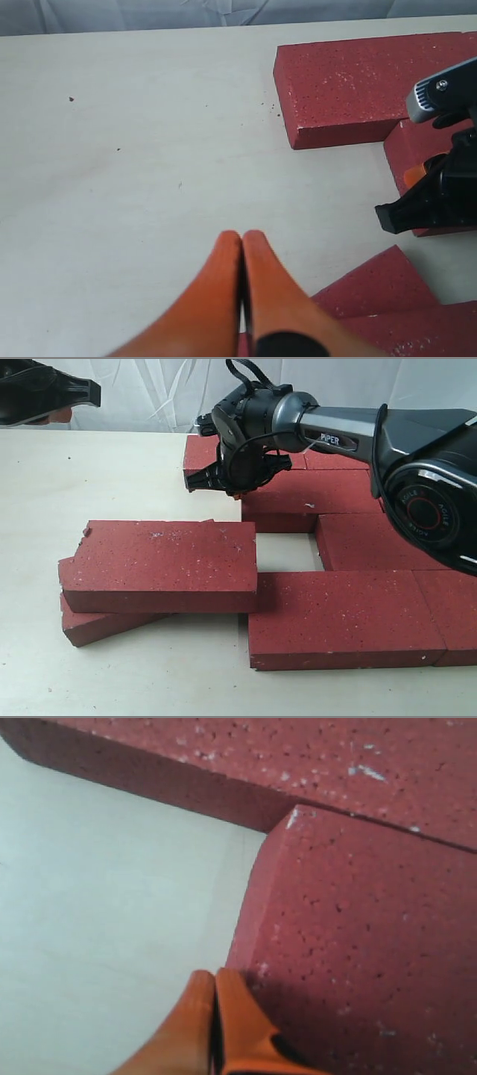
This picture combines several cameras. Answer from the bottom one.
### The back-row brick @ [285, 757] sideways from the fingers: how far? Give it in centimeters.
2.2 cm right

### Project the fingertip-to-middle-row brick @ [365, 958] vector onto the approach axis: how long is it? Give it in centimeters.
0.7 cm

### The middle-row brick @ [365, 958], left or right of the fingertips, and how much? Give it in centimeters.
4.6 cm right

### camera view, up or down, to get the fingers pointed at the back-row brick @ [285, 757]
up

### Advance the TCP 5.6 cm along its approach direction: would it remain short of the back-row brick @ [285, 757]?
no

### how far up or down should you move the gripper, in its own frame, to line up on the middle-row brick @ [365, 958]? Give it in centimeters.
1.0 cm up

